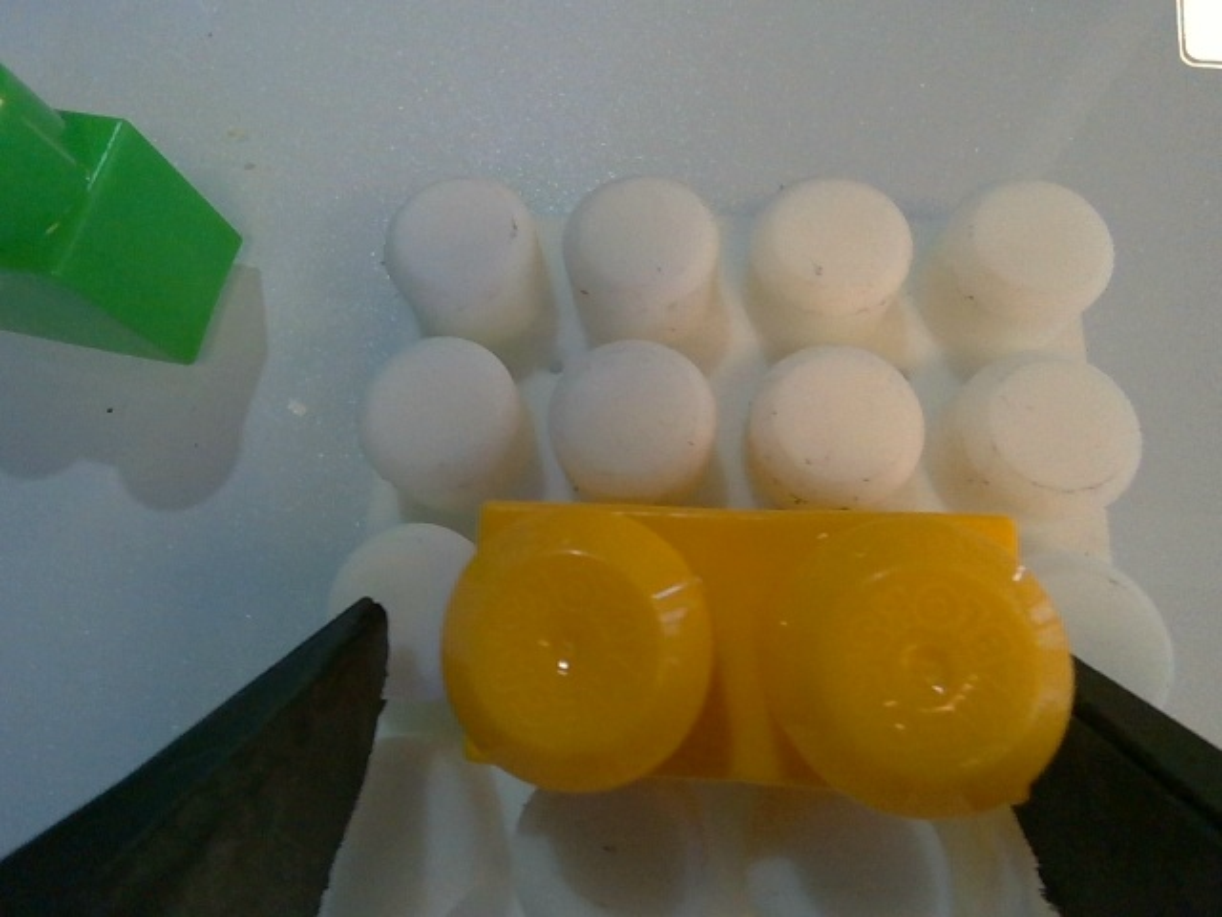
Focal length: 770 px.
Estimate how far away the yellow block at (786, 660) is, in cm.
7.1
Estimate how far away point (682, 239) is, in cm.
12.7
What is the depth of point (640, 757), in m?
0.070
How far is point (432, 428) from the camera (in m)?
0.121
